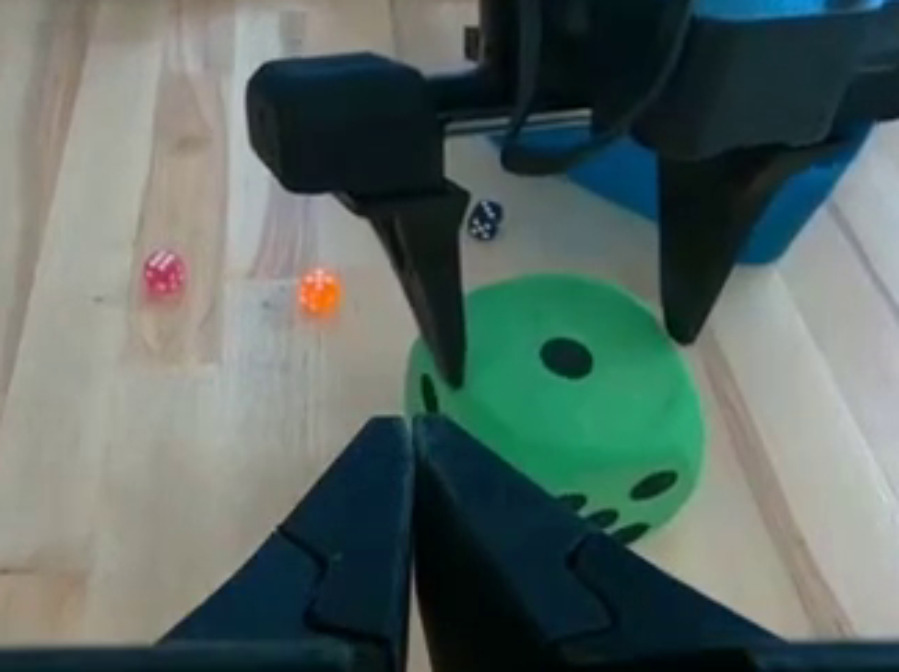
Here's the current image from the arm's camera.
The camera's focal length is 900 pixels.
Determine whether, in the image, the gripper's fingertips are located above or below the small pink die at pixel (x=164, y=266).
In the image, the gripper's fingertips are below the small pink die at pixel (x=164, y=266).

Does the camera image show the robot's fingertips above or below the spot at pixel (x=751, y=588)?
In the camera image, the robot's fingertips are above the spot at pixel (x=751, y=588).

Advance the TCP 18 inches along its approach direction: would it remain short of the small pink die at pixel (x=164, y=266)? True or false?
False.

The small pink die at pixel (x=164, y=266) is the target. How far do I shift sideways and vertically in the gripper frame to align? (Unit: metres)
To center the small pink die at pixel (x=164, y=266) on the tool axis, the gripper moves 0.091 metres to the left and 0.067 metres down.

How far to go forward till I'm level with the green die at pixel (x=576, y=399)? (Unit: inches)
In the pointing direction, the distance still to close between the jaws and the green die at pixel (x=576, y=399) is 6.2 inches.

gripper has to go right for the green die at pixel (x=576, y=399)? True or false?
True.

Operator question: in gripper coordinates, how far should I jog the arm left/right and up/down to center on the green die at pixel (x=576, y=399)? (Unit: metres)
The alignment correction needed for the green die at pixel (x=576, y=399) in gripper coordinates is 0.062 metres to the right and 0.067 metres down.

